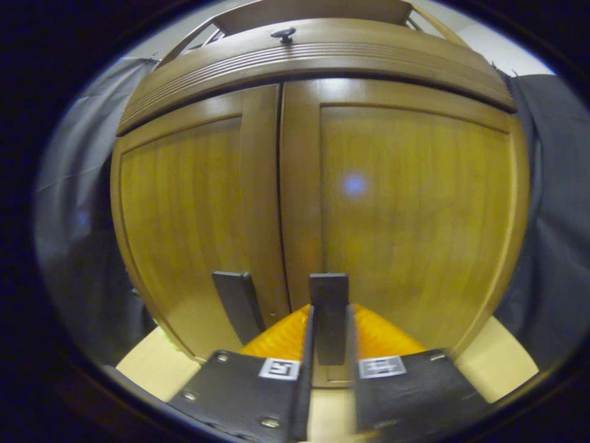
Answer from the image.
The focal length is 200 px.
(1) Where along the depth axis is the spot at pixel x=436, y=117, counting from the camera? (Unit: cm) Leave out the unit.
Solution: 10.9
(2) Where along the depth axis is the spot at pixel x=261, y=147, counting from the camera? (Unit: cm) Leave out the unit.
Solution: 14.2
(3) Where along the depth axis is the brown wooden double-door shoe cabinet @ x=316, y=184, counting from the camera? (Unit: cm) Leave out the unit.
Solution: 14.2
